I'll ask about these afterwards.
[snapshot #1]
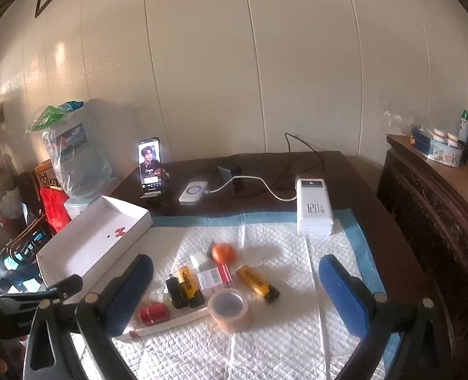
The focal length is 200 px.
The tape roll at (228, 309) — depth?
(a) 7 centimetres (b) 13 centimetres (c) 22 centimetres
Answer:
c
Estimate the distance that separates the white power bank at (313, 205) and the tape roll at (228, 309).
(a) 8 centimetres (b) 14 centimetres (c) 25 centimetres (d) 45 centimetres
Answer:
c
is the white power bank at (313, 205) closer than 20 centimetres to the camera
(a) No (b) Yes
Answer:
a
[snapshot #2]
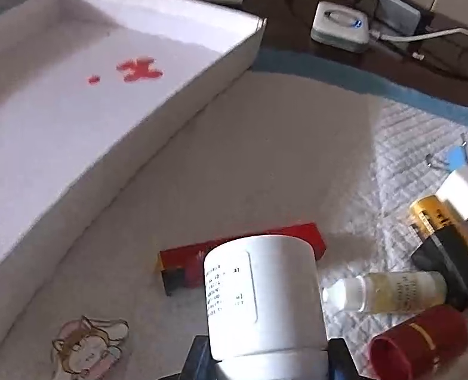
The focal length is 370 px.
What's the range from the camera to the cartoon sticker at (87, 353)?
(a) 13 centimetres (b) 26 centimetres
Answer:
a
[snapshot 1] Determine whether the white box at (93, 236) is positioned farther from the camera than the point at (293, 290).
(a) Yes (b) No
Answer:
a
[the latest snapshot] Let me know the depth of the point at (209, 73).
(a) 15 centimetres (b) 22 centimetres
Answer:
b
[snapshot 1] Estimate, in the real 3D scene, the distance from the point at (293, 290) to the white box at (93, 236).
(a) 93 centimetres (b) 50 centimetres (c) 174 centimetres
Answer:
b
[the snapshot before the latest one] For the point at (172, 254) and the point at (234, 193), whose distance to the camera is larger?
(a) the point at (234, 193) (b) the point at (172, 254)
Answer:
a
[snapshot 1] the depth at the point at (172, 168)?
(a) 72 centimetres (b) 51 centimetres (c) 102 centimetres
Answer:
a
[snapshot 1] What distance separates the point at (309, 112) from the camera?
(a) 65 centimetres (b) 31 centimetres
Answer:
a
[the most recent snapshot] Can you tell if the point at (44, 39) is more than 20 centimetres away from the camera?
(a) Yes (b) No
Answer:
a
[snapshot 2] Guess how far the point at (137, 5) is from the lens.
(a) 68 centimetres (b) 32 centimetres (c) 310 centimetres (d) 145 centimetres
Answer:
b
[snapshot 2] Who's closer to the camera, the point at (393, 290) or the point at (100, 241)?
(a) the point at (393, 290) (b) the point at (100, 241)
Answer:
a
